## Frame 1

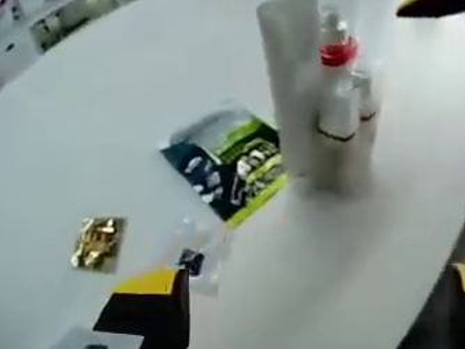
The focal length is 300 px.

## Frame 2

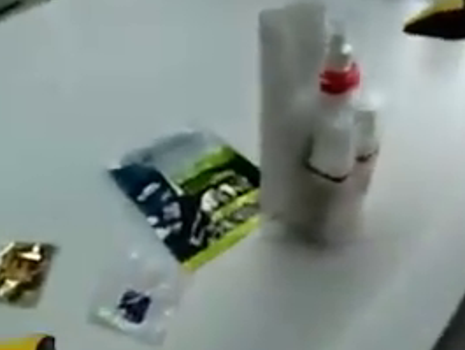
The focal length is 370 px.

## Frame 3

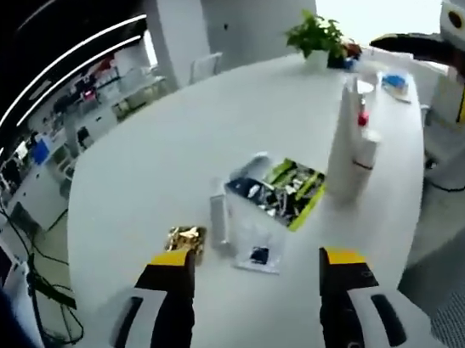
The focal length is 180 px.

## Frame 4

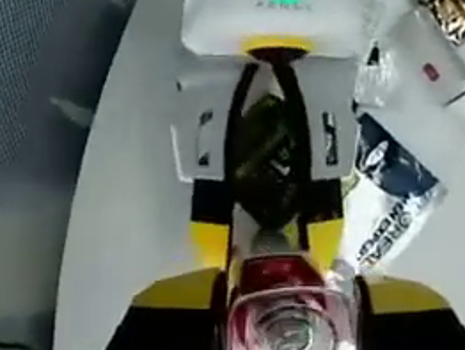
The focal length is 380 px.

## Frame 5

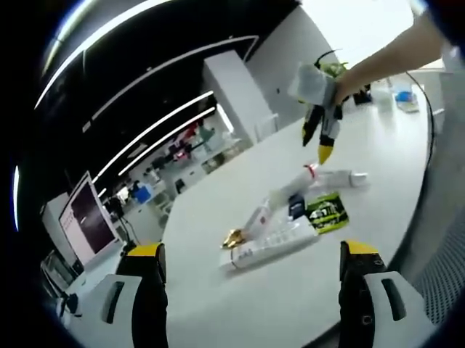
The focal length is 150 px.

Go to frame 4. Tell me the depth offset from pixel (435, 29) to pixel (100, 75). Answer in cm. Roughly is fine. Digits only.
7
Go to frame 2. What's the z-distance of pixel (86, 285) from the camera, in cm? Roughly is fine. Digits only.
27
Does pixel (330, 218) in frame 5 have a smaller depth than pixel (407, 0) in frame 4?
Yes
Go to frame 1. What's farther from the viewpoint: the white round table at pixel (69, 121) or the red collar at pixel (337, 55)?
white round table
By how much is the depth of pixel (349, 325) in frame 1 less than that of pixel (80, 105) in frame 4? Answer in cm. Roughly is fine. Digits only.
12
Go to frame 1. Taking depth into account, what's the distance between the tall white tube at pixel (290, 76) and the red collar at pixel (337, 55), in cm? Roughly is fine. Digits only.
6
